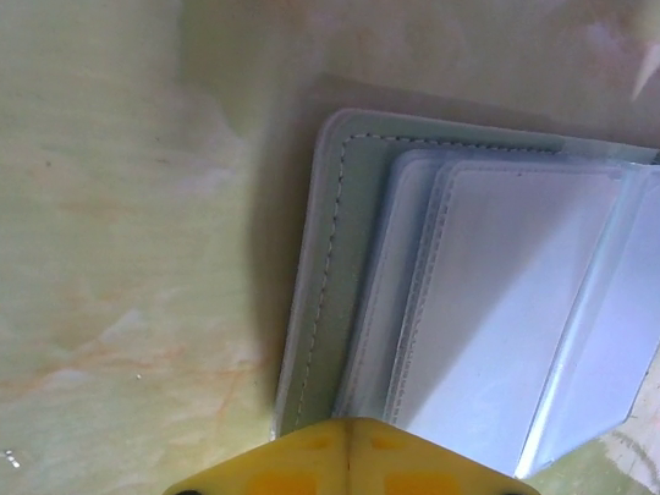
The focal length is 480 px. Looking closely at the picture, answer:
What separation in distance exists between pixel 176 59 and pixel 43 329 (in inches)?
1.50

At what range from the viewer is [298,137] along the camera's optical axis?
0.072 meters

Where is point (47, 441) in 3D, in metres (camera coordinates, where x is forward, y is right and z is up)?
(0.067, -0.040, -0.027)

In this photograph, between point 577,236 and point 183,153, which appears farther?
point 577,236

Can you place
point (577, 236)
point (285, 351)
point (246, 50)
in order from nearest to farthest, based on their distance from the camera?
point (246, 50) → point (285, 351) → point (577, 236)

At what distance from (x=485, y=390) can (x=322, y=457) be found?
0.176 feet

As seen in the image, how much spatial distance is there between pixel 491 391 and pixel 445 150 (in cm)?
6.2

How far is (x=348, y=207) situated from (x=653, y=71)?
0.308 ft

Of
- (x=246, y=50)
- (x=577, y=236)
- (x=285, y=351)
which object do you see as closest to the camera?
(x=246, y=50)

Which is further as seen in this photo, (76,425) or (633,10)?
(633,10)

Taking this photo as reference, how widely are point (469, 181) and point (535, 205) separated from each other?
0.022 meters

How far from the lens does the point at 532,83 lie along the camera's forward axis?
0.311 feet

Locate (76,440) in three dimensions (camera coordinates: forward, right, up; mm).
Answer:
(69, -37, -28)

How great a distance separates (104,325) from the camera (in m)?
0.066

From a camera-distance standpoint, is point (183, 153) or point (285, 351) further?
point (285, 351)

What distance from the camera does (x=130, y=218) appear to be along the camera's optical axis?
6.3 cm

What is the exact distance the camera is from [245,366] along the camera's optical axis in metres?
0.081

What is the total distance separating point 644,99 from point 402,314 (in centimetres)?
8.8

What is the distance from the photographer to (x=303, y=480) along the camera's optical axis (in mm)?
69

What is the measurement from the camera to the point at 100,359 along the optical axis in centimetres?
6.7

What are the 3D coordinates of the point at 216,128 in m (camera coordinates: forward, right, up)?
(0.065, -0.015, 0.016)

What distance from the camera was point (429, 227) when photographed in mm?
84

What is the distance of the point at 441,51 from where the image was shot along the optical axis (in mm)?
80
